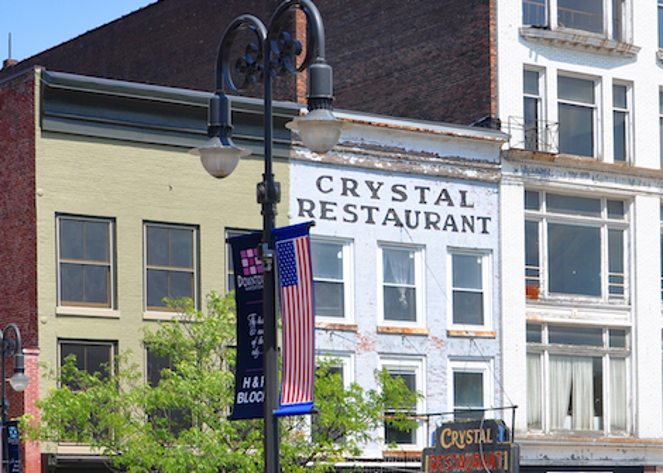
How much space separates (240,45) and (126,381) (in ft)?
60.4

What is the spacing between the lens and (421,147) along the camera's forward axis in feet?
138

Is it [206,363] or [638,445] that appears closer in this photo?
[206,363]

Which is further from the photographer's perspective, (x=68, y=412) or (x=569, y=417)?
(x=569, y=417)

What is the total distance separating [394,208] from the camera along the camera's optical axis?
41733 mm

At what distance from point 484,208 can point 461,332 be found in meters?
3.16

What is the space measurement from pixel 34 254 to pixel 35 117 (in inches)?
117

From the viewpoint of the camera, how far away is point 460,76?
146 ft

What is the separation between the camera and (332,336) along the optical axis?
4028cm

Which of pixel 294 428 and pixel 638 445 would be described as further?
pixel 638 445

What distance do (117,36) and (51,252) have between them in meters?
19.8

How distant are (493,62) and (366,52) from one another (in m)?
5.81

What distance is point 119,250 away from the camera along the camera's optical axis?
1528 inches

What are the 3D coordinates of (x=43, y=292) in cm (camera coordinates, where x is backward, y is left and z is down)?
(-3776, 611, 121)

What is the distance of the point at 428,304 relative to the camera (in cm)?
4188

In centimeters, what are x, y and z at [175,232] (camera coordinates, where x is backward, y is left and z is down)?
(-3969, 349, -9)

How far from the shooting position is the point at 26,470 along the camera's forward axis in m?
36.8

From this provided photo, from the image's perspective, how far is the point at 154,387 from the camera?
3591 centimetres

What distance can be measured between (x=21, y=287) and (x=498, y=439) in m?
10.9

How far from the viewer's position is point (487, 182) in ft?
141

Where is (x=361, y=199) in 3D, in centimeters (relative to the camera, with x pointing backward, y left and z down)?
(-4127, -72, -87)
